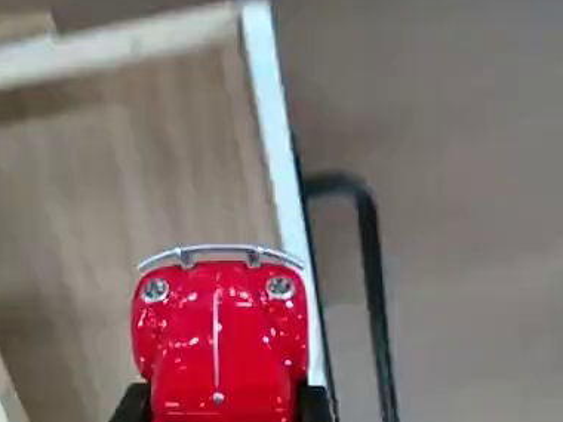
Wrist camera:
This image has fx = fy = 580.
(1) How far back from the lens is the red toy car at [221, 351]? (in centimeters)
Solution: 13.5 cm
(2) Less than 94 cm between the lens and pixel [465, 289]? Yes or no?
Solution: yes
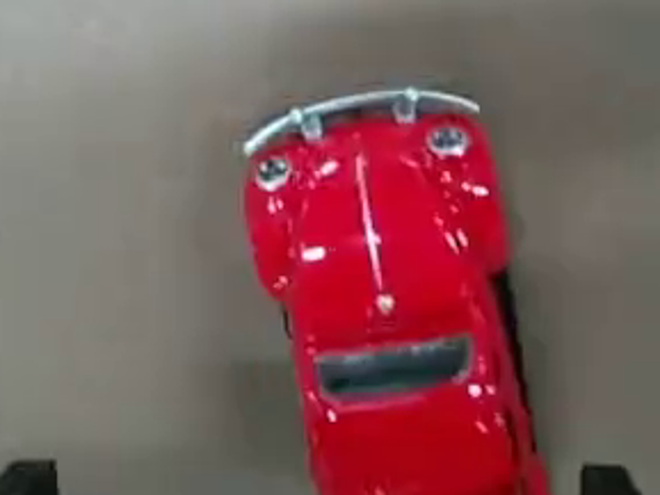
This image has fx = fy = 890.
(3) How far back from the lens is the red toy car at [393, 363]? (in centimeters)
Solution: 15.1 cm
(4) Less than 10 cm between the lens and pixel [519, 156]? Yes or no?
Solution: no
